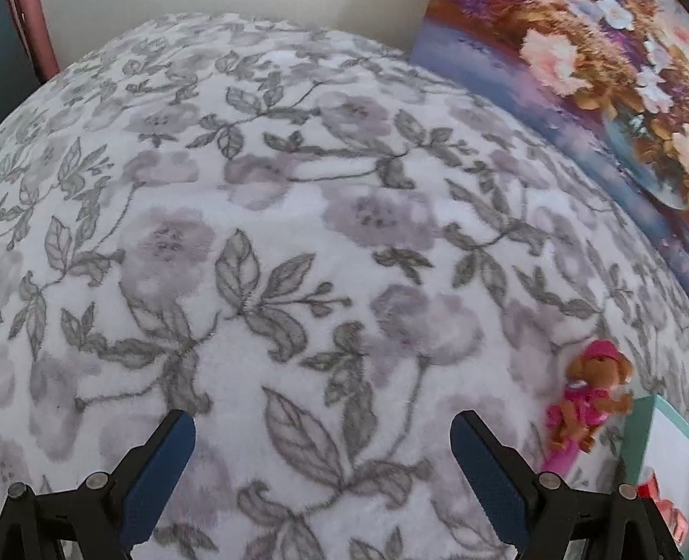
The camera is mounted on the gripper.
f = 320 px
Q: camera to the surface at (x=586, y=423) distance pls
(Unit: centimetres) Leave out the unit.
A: 13.5
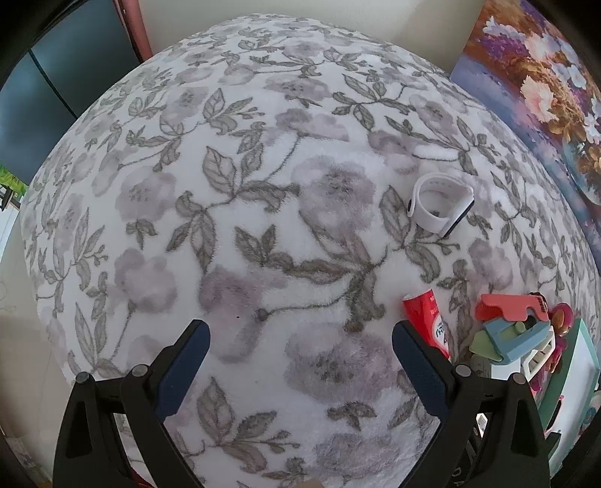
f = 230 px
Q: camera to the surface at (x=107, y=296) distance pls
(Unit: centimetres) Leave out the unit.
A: 14.2
